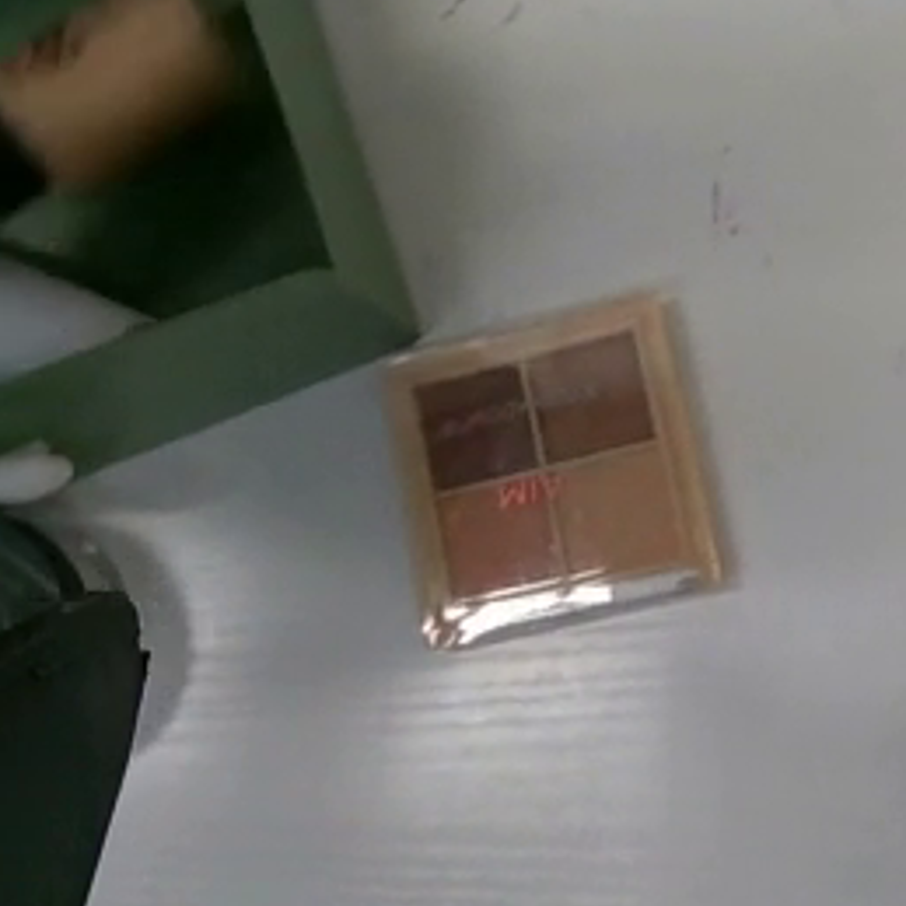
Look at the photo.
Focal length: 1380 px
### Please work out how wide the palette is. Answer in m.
0.068

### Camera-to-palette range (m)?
0.308

